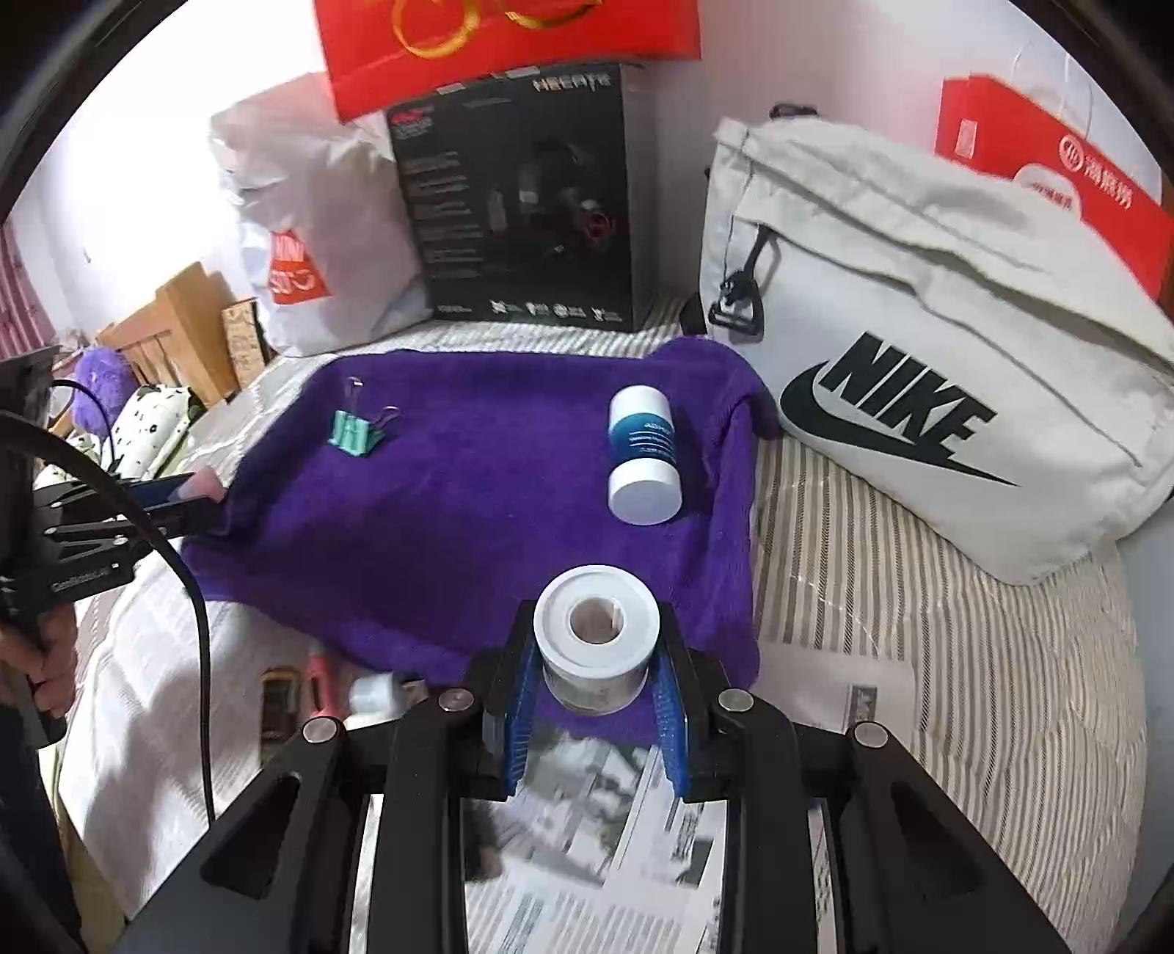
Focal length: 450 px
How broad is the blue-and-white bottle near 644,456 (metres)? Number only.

0.033

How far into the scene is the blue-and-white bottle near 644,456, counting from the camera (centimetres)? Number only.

21.9

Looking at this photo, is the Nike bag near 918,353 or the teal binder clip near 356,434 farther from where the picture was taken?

teal binder clip

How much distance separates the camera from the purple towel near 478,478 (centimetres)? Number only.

26.6

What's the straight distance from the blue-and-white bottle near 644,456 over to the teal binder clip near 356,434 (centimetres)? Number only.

20.6

